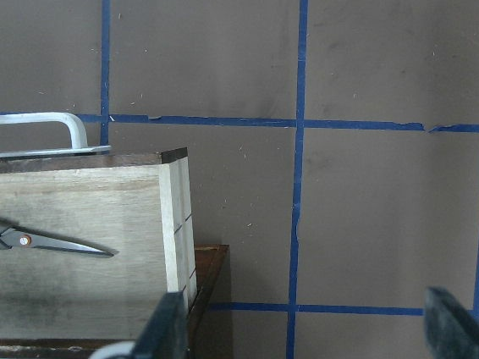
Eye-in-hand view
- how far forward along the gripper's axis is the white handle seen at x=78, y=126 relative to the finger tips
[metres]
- 0.290 m
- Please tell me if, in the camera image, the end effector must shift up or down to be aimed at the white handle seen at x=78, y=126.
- up
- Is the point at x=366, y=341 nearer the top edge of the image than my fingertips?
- no
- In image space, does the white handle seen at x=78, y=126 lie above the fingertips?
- yes
